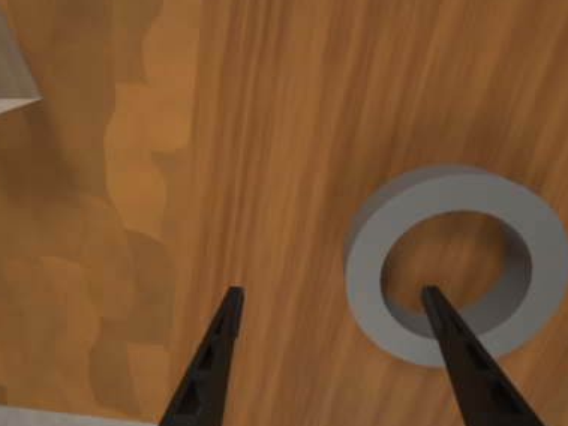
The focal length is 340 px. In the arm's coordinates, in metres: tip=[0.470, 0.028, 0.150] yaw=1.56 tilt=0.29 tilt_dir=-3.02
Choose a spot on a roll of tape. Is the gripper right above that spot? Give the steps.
Roll of tape: pixel (502, 303)
Where the gripper would land: (325, 213)
Offset right in the picture ≈ 0.099 m
Offset up in the picture ≈ -0.047 m
Picture right, in the arm's axes = (cos(yaw), sin(yaw)) = (cos(1.56), sin(1.56)) = (0.011, 1.000)
Picture up, in the arm's axes = (-sin(yaw), cos(yaw)) = (-1.000, 0.011)
Move = offset right · picture right + offset up · picture up = 0.099 · (0.011, 1.000) + (-0.047) · (-1.000, 0.011) = (0.048, 0.098) m
New position = tip + move = (0.470, 0.028) + (0.048, 0.098) = (0.518, 0.126) m
Length of the move = √(0.048² + 0.098²) = 0.109 m
Lined up (within 0.02 m)? 0.109 ≥ 0.02, so no
